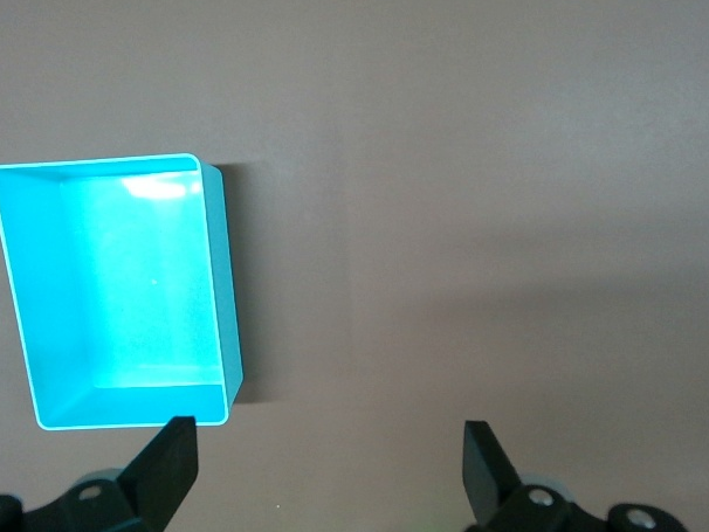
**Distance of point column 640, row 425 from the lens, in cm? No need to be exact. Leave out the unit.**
63

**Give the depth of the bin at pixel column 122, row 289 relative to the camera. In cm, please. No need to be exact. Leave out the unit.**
62

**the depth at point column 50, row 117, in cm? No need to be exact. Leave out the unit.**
59

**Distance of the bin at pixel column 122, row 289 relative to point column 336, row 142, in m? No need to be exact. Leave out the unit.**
0.35

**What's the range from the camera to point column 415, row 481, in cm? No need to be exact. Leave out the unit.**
65

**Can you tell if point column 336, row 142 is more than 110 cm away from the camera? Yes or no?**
No

